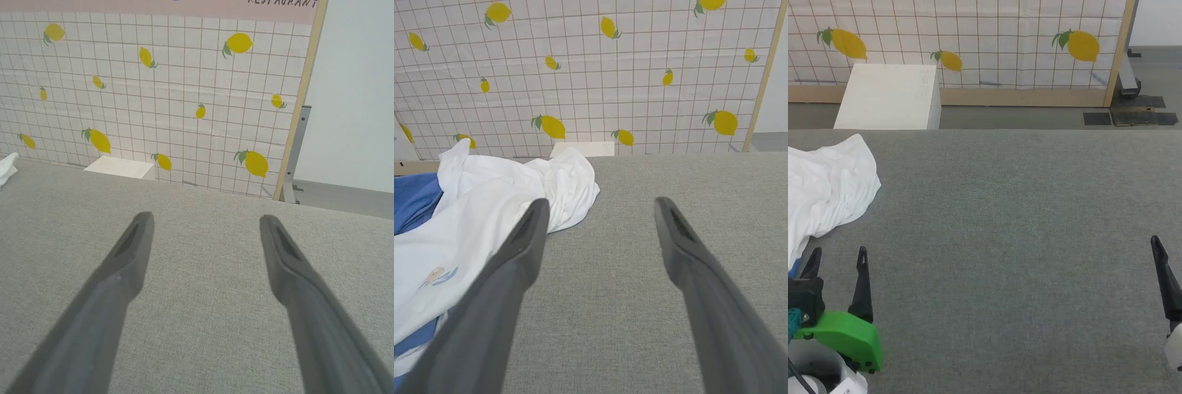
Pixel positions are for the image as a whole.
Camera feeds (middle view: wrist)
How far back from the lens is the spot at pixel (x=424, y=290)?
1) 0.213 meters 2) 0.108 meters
1) 0.213 meters
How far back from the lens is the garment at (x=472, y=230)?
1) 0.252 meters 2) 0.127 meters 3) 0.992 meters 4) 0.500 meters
1) 0.252 meters
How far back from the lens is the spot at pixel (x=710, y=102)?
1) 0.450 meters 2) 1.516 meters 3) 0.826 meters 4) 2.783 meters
3) 0.826 meters
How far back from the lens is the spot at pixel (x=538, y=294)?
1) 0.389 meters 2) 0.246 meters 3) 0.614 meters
2) 0.246 meters
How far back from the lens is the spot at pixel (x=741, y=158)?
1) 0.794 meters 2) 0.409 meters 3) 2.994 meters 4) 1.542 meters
2) 0.409 meters
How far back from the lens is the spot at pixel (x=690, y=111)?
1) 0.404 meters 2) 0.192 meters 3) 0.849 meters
3) 0.849 meters
